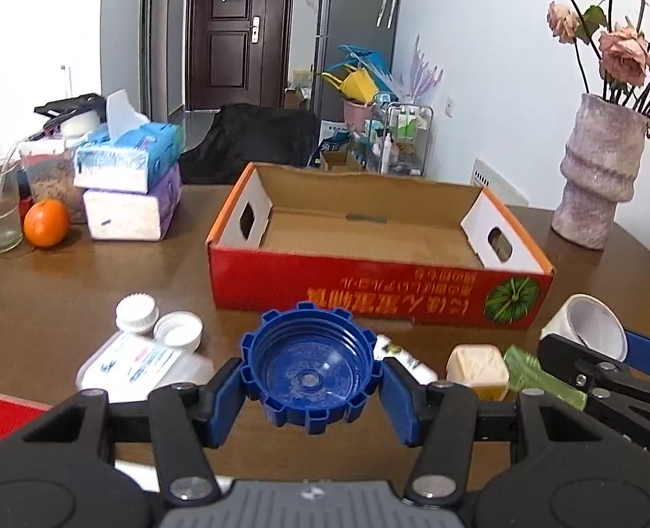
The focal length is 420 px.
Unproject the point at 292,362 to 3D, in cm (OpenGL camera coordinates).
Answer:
(-1.3, -3.8, -15.7)

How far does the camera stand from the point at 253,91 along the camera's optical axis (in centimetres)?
443.3

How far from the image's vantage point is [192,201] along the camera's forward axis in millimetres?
595

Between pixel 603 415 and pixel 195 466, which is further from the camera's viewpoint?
pixel 603 415

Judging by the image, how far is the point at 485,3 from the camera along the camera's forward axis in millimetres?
1374

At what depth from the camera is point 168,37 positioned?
11.422 ft

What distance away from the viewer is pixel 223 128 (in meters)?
1.75

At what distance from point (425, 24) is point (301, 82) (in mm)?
2326

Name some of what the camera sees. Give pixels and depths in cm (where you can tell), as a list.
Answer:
- white pill bottle (145, 364): 26.1 cm
- red cardboard box (378, 284): 36.8 cm
- green spray bottle (539, 384)
- white spray bottle (406, 361)
- cream plug (478, 372): 30.0 cm
- blue ridged cap (311, 367): 15.6 cm

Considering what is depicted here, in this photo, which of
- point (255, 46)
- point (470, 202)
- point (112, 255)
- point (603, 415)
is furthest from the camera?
point (255, 46)

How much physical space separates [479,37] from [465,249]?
4.593 ft

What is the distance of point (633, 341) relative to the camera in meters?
0.17

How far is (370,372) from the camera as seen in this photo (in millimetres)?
142

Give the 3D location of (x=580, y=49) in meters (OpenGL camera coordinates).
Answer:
(0.708, 0.588, -0.871)

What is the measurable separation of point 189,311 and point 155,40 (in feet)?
13.00

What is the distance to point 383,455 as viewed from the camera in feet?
0.88

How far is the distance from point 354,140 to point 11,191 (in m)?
2.40

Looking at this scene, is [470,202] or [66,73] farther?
[66,73]
